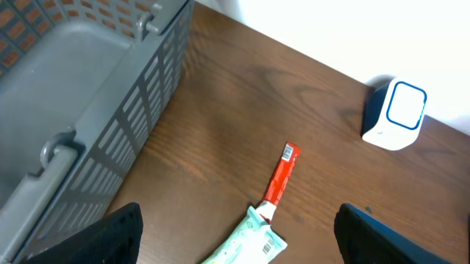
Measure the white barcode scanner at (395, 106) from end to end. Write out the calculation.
Real size ≈ 13.9 cm
Edges: (382, 147), (405, 81)
Apparent size = √((405 − 382)² + (147 − 81)²) = 70 px
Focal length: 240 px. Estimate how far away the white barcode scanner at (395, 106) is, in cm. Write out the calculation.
Distance from the camera = focal length × real size / apparent size = 240 × 13.9 / 70 = 47.7 cm
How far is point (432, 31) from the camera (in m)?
0.401
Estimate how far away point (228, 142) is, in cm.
44.1
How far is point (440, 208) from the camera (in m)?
0.487
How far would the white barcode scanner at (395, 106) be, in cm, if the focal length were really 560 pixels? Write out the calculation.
Distance from the camera = focal length × real size / apparent size = 560 × 13.9 / 70 = 111.2 cm
